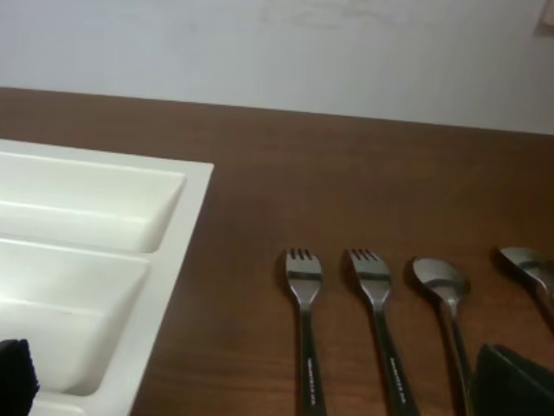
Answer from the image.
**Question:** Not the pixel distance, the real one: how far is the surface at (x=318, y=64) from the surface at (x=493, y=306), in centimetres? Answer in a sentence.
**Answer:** Measured in 3D, the distance from the surface at (x=318, y=64) to the surface at (x=493, y=306) is 35.8 centimeters.

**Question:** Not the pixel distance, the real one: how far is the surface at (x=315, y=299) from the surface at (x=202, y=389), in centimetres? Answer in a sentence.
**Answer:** Measured in 3D, the distance from the surface at (x=315, y=299) to the surface at (x=202, y=389) is 10.9 centimeters.

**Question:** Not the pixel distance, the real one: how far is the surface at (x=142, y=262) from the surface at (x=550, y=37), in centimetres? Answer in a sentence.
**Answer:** Measured in 3D, the distance from the surface at (x=142, y=262) to the surface at (x=550, y=37) is 55.6 centimeters.

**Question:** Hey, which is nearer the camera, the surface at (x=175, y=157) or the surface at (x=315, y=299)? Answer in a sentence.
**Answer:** For the surface at (x=175, y=157) versus the surface at (x=315, y=299), closer to the camera is the surface at (x=315, y=299).

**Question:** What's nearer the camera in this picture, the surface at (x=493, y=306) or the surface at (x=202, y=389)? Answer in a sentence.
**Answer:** Between the surface at (x=202, y=389) and the surface at (x=493, y=306), the nearer to the camera turns out to be the surface at (x=202, y=389).

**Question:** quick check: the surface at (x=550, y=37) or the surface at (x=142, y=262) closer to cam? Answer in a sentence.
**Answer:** Comparing how far the surface at (x=550, y=37) and the surface at (x=142, y=262) are from the camera, the nearer is the surface at (x=142, y=262).

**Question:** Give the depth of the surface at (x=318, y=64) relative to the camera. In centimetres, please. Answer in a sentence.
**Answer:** Relative to the camera, the surface at (x=318, y=64) sits at a depth of 58.2 centimeters.

